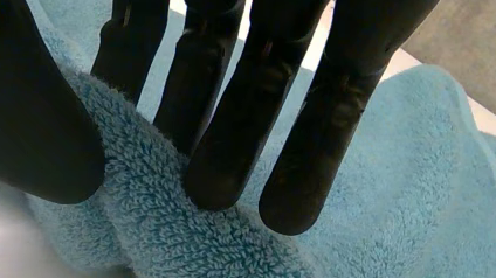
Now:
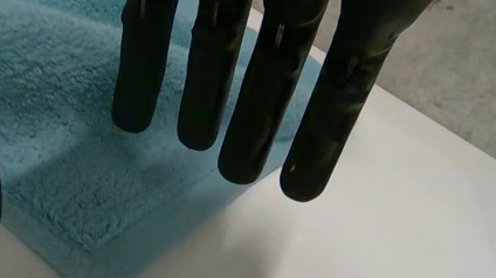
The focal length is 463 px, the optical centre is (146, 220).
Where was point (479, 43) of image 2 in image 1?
out of view
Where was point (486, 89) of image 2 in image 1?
out of view
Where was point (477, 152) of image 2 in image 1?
out of view
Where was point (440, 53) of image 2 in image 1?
out of view
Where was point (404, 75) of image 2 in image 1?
out of view
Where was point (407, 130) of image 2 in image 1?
out of view
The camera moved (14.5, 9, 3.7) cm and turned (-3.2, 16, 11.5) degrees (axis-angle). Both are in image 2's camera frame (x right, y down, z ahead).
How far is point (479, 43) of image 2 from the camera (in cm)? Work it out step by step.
In image 1: out of view, so can't triangulate
Depth by eye: about 53.2 cm
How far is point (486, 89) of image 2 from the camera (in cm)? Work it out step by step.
In image 1: out of view, so can't triangulate
Depth by eye: about 54.7 cm
